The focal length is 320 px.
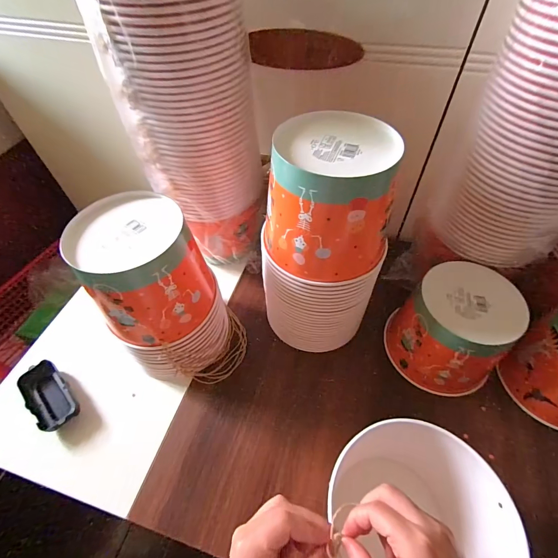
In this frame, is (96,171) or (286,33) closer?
(286,33)

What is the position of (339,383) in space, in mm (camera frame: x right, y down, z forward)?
(94, 162, 493)

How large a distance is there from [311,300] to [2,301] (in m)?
0.937

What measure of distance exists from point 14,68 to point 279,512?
43.93 inches

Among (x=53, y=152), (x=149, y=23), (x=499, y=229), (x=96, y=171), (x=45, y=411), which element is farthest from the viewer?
(x=96, y=171)

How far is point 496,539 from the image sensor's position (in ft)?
0.976

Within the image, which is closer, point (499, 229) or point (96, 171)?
point (499, 229)

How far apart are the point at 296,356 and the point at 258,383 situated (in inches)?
2.88

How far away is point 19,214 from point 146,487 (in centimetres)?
89.8

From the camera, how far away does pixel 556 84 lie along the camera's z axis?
0.959 feet

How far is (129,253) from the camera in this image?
35.0cm

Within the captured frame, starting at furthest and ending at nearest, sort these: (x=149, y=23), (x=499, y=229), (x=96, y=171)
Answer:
(x=96, y=171)
(x=499, y=229)
(x=149, y=23)

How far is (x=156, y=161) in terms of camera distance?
451 millimetres

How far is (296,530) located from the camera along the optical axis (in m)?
0.252

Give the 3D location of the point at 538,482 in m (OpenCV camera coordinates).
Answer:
(0.338, 0.265, 0.416)

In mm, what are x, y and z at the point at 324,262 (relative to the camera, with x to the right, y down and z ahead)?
(51, -18, 357)

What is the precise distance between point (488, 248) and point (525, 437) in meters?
0.265

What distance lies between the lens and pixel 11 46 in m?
0.776

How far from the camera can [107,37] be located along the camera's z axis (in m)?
0.335

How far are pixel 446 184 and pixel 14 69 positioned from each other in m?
1.042

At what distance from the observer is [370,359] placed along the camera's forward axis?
0.514 meters

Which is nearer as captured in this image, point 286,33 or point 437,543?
point 437,543

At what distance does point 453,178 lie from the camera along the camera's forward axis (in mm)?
454
